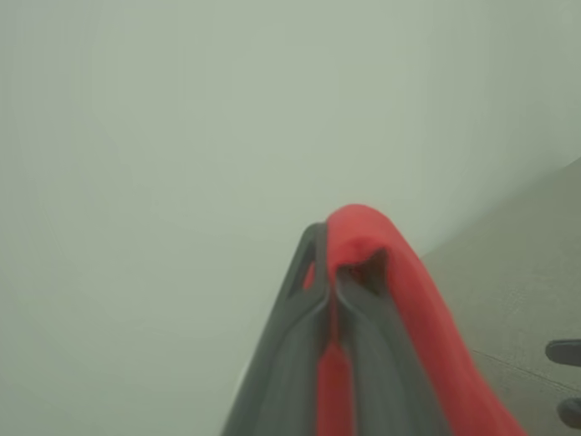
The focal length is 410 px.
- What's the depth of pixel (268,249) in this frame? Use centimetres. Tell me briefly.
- Measured from the camera, pixel (268,249) is 67.4 centimetres away.
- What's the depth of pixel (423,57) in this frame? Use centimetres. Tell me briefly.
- Measured from the camera, pixel (423,57) is 72.0 centimetres away.
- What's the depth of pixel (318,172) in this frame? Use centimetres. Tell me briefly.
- Measured from the camera, pixel (318,172) is 68.4 centimetres away.
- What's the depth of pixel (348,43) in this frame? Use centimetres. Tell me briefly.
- Measured from the camera, pixel (348,43) is 64.4 centimetres away.
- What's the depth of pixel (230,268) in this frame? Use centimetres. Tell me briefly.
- Measured from the camera, pixel (230,268) is 64.6 centimetres away.
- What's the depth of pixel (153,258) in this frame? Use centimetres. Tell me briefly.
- Measured from the camera, pixel (153,258) is 58.5 centimetres away.
